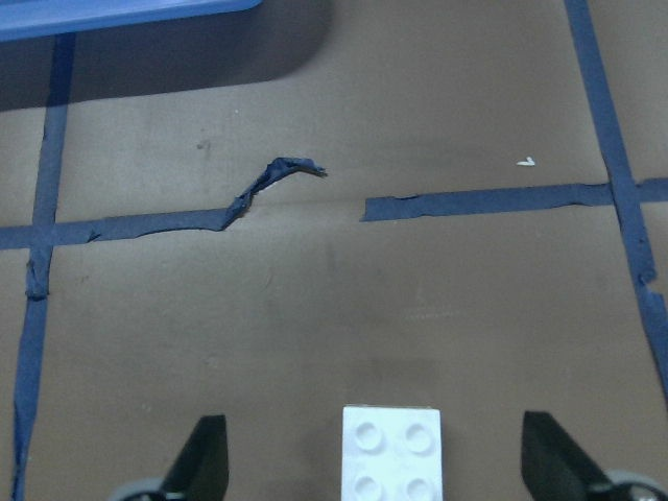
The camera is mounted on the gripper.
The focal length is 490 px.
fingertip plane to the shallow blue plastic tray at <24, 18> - 5.2 centimetres.
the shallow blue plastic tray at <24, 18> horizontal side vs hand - Left.
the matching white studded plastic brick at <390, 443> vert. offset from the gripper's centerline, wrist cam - Down 0.4 centimetres.
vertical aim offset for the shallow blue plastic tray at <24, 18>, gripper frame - Up 14.8 centimetres.
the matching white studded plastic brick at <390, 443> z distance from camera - 15.6 centimetres.
